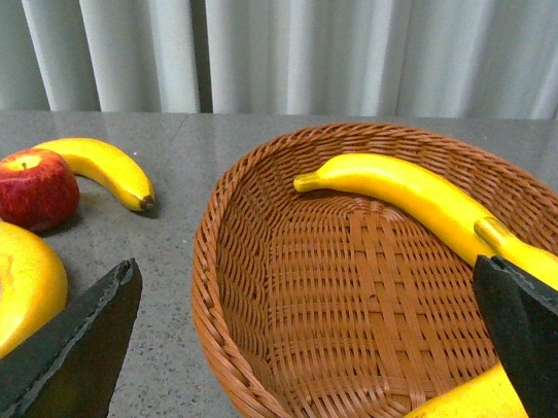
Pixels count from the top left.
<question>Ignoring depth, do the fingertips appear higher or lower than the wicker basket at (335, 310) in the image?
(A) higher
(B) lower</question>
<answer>A</answer>
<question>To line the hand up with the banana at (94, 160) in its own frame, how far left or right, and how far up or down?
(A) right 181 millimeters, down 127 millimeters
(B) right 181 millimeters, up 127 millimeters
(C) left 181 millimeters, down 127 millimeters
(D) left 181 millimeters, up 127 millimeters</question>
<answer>C</answer>
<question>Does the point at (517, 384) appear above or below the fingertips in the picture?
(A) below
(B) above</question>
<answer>A</answer>
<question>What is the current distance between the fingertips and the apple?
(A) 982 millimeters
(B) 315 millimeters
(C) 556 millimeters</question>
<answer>B</answer>
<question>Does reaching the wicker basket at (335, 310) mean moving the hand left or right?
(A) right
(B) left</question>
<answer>A</answer>
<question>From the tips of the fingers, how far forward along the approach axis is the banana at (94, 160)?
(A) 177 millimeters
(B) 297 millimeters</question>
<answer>B</answer>
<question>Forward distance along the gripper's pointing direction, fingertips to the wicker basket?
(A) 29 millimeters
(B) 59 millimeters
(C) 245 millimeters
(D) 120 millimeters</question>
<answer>D</answer>
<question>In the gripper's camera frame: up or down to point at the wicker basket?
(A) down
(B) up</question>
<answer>A</answer>
